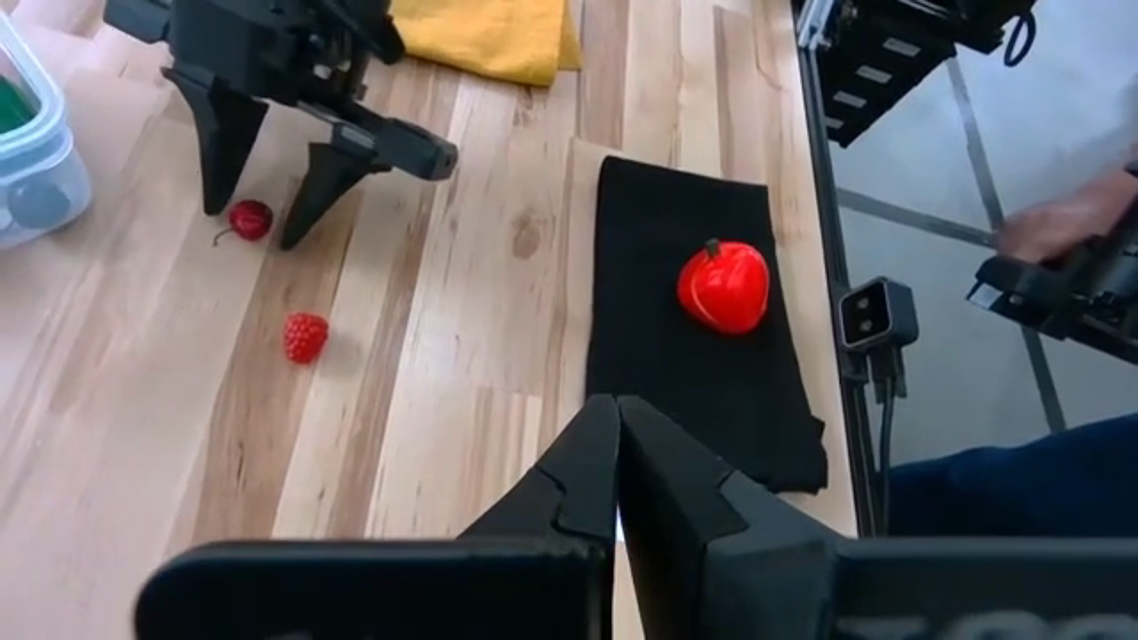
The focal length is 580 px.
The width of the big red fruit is sixty millimetres.
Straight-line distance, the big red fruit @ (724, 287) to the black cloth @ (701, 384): sixty-five millimetres.
